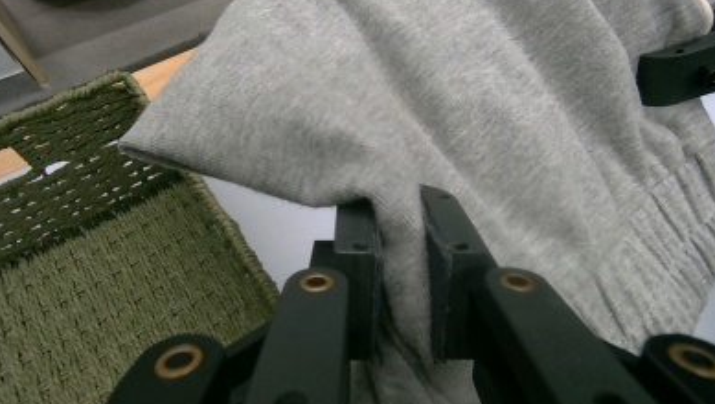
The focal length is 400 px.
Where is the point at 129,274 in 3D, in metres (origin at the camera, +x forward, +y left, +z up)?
(0.307, 0.177, -0.056)

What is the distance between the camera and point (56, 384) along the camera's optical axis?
263 mm

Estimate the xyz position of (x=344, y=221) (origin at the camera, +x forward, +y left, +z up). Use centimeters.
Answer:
(9.0, 0.3, -0.4)

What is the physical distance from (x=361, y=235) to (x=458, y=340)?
0.095 ft

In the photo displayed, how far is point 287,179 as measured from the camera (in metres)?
0.093

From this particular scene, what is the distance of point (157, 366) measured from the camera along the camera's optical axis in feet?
0.182

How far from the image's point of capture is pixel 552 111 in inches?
5.62

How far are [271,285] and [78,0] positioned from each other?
1.815 m

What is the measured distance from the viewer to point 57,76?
1.266 meters

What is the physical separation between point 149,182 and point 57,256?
0.088m

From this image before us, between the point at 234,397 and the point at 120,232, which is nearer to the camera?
the point at 234,397

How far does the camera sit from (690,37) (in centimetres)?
16.6

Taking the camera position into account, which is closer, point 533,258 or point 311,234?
point 533,258

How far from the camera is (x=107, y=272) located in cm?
30.7

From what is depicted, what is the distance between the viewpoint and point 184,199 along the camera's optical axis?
0.346 meters

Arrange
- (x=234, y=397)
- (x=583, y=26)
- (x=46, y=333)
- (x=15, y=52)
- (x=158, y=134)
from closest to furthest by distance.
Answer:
(x=234, y=397) → (x=158, y=134) → (x=583, y=26) → (x=46, y=333) → (x=15, y=52)

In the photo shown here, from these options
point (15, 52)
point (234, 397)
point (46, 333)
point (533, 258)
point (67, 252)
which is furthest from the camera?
point (15, 52)

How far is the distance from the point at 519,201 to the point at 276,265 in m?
0.239

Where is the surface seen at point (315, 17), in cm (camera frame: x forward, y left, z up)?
(10.4, 1.1, 4.9)

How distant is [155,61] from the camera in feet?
4.335

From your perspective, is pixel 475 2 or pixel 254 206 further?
pixel 254 206

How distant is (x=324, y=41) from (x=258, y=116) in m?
0.028
